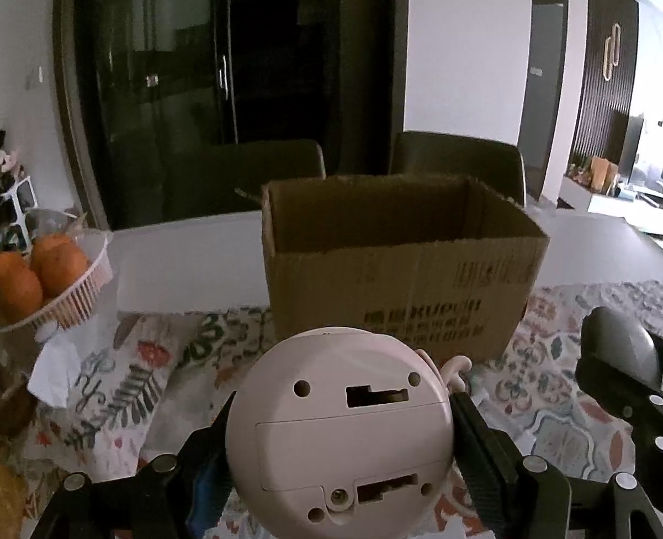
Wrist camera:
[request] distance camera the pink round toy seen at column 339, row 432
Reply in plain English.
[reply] I'd say 3.2 inches.
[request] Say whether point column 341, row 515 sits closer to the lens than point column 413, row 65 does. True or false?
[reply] True.
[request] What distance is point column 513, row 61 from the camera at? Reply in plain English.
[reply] Point column 513, row 61 sits about 46.3 inches away.
